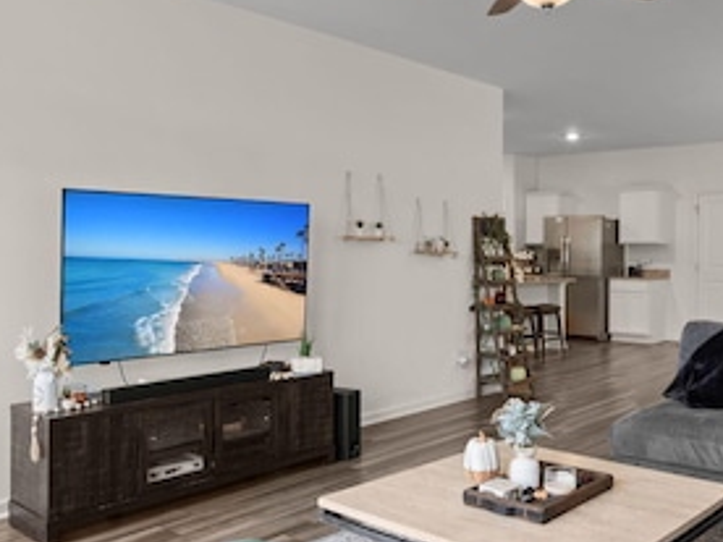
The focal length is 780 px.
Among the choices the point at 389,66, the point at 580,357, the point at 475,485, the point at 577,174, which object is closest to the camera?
the point at 475,485

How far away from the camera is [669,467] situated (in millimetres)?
3448

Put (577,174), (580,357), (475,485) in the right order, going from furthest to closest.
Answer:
(577,174), (580,357), (475,485)

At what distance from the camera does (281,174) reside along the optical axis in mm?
4874

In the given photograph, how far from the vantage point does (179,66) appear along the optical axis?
14.4ft

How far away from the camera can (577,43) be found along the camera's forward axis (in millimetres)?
5063

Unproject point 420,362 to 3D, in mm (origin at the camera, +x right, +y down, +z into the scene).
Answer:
(471, 693, 5841)

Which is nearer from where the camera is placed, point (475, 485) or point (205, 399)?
point (475, 485)

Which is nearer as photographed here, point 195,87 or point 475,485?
point 475,485

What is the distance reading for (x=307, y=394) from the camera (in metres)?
4.44

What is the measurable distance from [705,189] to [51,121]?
7964 mm

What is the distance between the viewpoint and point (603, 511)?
2293 mm

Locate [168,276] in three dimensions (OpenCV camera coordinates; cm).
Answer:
(-96, 3, 418)

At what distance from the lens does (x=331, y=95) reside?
5.15 metres

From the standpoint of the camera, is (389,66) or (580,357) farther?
(580,357)

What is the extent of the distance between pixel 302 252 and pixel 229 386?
1045 mm

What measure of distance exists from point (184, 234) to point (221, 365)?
81 cm

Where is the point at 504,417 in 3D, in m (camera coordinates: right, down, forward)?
(0.49, 0.49, 2.55)

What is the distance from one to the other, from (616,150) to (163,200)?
7.47 m

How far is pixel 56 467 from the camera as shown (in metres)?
3.46

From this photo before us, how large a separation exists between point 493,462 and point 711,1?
9.89 ft

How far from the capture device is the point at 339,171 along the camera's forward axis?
5197 millimetres

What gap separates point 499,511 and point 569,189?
29.2 feet
